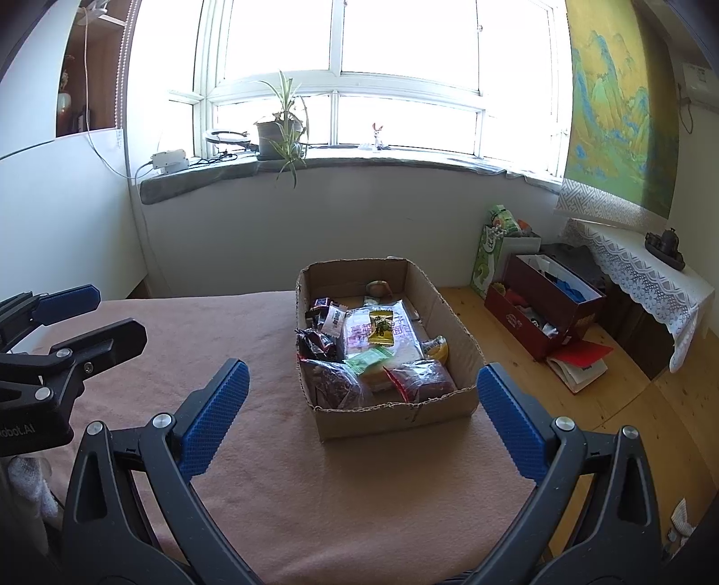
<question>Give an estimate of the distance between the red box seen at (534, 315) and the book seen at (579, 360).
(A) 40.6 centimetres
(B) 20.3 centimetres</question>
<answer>B</answer>
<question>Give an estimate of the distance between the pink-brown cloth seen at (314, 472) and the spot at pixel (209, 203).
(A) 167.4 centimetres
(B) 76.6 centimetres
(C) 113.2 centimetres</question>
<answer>B</answer>
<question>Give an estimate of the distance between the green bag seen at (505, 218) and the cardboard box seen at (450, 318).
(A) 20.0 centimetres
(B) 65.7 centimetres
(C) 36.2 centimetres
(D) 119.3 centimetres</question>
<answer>B</answer>
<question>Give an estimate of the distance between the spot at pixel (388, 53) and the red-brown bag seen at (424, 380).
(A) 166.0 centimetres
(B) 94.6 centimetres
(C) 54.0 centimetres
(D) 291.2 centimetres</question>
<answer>A</answer>
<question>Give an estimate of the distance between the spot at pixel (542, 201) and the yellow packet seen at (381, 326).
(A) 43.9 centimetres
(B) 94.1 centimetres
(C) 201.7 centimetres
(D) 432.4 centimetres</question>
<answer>B</answer>
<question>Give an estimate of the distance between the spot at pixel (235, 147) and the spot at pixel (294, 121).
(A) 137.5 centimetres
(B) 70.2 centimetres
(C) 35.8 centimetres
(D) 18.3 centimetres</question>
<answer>B</answer>
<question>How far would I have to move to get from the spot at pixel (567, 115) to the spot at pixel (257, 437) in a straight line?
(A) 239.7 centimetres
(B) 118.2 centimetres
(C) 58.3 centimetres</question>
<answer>A</answer>
